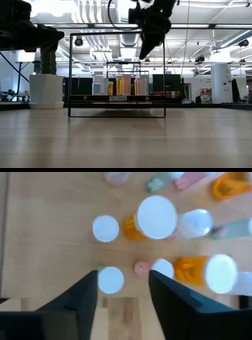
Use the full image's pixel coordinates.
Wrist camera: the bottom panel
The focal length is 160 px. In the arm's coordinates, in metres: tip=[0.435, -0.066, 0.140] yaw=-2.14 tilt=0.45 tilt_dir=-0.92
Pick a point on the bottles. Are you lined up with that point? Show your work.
Bottles: at (156, 216)
Going straight down, the gripper lands at: (107, 272)
Offset right in the picture ≈ 0.038 m
Offset up in the picture ≈ 0.058 m
Picture right, in the arm's axes = (cos(yaw), sin(yaw)) = (cos(-2.14), sin(-2.14)) = (-0.539, -0.842)
Picture up, in the arm's axes = (-sin(yaw), cos(yaw)) = (0.842, -0.539)
Move = offset right × picture right + offset up × picture up = 0.038 × (-0.539, -0.842) + 0.058 × (0.842, -0.539) = (0.028, -0.063) m
Goal = tip + move = (0.435, -0.066) + (0.028, -0.063) = (0.463, -0.129) m
Length of the move = √(0.028² + (-0.063)²) = 0.069 m
Lined up (within 0.02 m)? 0.069 ≥ 0.02, so no
